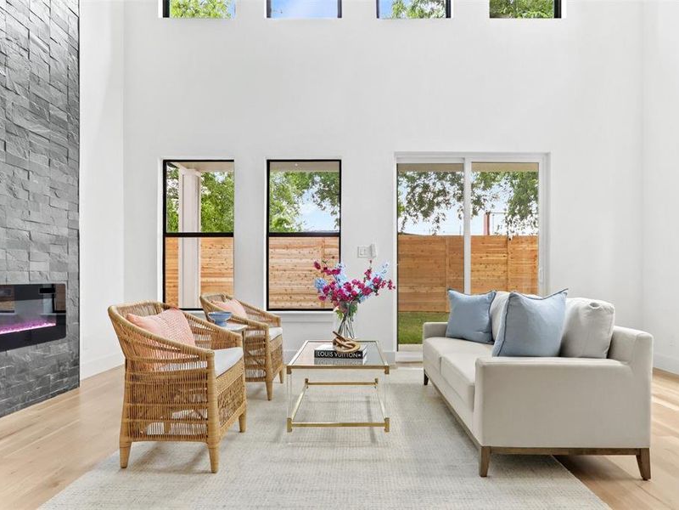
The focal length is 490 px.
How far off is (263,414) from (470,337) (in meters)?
1.71

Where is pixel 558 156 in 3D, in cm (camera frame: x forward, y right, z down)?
(534, 241, -108)

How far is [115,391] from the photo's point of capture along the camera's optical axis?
13.5 feet

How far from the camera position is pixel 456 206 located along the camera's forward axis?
5.53 m

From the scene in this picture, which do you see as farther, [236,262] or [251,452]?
[236,262]

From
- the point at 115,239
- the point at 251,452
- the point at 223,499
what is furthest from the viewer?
the point at 115,239

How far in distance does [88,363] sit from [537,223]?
4.85 meters

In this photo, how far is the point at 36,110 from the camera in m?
3.83

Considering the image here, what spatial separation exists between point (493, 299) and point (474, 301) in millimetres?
155

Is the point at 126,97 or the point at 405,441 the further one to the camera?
the point at 126,97

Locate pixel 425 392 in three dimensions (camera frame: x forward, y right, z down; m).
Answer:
(3.98, 0.70, 1.12)

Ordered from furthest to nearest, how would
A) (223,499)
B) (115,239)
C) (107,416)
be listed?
(115,239) > (107,416) > (223,499)

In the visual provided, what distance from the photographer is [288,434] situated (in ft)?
9.72

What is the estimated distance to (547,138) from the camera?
534cm

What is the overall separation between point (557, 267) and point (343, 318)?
9.96ft

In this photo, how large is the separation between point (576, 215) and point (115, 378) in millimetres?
4983

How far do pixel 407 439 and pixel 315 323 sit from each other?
2.67 meters

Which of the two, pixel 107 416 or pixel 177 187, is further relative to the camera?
pixel 177 187

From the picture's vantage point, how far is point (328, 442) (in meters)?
2.83

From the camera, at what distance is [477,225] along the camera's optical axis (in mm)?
5491

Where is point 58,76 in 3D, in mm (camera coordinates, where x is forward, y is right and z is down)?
(4163, -2339, -1491)

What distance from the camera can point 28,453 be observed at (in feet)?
8.99

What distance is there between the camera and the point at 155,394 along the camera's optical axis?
2451 millimetres
